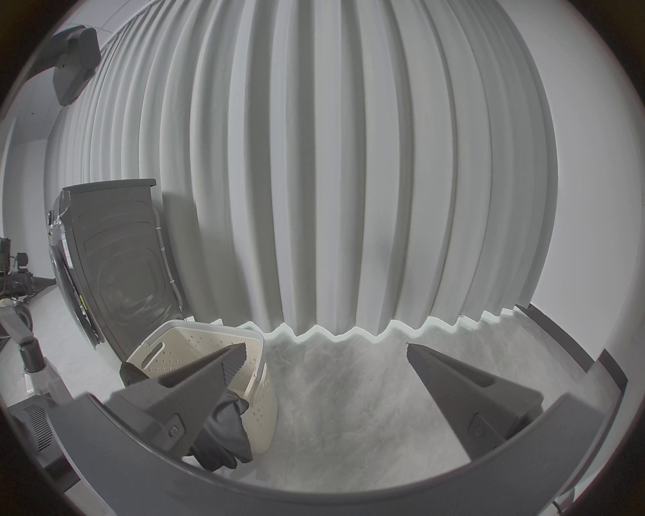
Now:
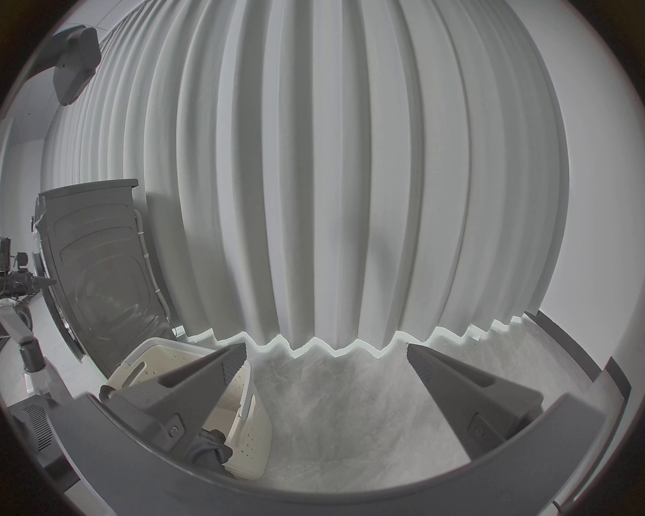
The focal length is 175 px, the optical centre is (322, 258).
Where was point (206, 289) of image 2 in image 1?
[217, 280]
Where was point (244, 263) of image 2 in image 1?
[254, 256]
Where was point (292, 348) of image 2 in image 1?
[296, 334]
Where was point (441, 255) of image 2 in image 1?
[430, 249]
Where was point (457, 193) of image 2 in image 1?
[443, 194]
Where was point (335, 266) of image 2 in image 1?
[335, 258]
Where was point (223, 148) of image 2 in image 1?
[236, 153]
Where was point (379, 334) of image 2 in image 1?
[375, 321]
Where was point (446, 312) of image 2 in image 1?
[437, 303]
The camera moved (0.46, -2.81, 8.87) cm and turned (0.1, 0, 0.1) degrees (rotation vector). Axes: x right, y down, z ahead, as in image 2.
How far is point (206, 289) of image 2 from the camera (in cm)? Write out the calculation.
Same point in image 1: (217, 280)
Lens distortion: too large to triangulate
Depth by eye ≈ 68.6 cm
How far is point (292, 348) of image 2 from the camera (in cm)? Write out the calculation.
Same point in image 1: (296, 334)
Lens distortion: too large to triangulate
Depth by eye ≈ 75.9 cm
